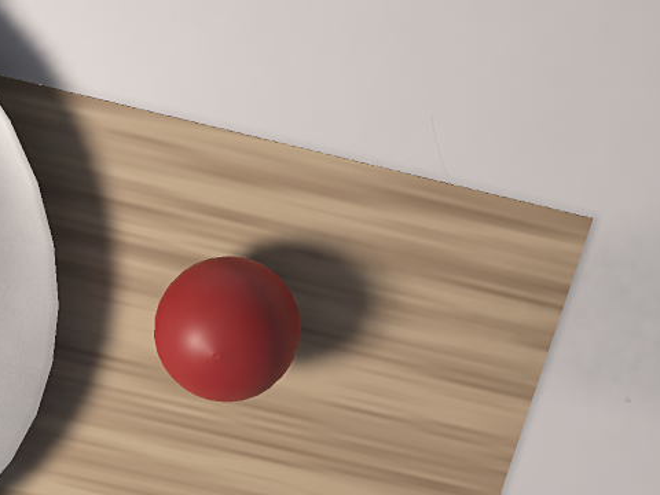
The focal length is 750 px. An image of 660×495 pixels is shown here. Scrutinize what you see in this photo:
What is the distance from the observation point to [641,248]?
0.780 ft

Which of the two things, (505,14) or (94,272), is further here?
(94,272)

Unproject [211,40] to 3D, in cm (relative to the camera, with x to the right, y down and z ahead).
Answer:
(-3.5, -6.2, 22.4)

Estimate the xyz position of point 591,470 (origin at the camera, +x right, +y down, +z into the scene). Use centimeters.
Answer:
(8.9, 7.6, 25.7)

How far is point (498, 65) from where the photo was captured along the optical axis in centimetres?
22.5

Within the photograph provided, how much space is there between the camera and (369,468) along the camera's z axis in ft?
0.844

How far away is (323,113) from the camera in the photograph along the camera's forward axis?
0.229 meters

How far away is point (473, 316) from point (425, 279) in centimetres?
2.0

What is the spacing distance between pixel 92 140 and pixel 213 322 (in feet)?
0.241

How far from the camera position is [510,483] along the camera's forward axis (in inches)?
10.20

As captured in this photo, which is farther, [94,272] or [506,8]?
[94,272]

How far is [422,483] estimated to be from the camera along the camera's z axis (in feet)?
0.847

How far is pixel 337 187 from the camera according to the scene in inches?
9.18

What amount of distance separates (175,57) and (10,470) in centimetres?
15.3

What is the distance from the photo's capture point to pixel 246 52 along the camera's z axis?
225 millimetres

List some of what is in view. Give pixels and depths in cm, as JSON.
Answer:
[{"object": "ball", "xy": [227, 329], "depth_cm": 20.1}]

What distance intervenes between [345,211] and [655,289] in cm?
10.2
